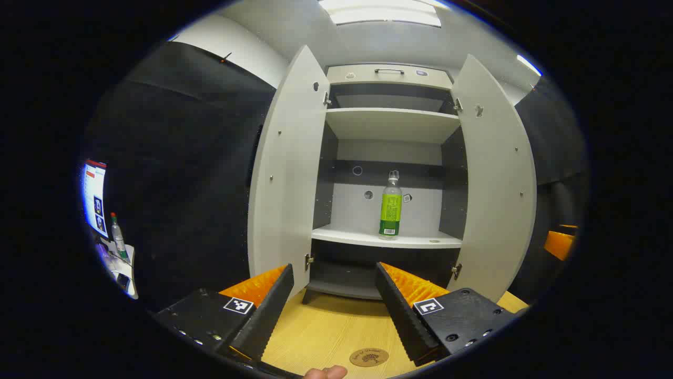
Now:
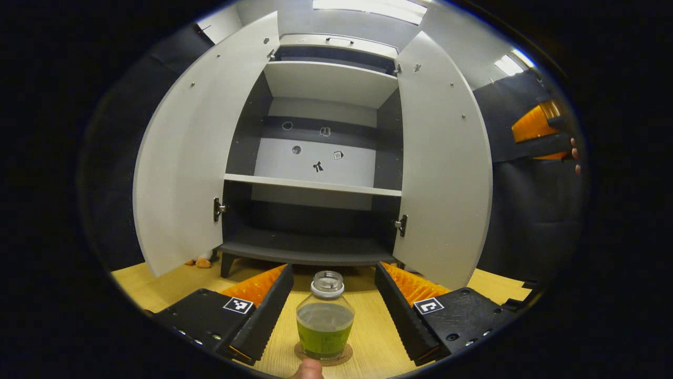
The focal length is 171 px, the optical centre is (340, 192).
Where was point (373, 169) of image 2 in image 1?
[439, 211]
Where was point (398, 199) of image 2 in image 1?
[458, 249]
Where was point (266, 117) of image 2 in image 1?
[336, 161]
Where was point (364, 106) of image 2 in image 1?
[428, 142]
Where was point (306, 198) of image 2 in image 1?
hidden
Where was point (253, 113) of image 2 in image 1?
[325, 165]
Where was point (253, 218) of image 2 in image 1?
[331, 254]
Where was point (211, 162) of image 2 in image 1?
[299, 230]
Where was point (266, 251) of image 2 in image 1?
[345, 289]
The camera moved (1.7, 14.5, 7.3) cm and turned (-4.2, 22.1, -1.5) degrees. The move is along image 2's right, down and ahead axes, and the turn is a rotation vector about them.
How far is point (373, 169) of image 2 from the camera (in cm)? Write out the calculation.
Same point in image 1: (439, 211)
Lens distortion: too large to triangulate
Depth ≈ 69.8 cm
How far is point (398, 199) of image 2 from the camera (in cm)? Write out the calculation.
Same point in image 1: (458, 249)
Lens distortion: too large to triangulate
Depth ≈ 44.7 cm
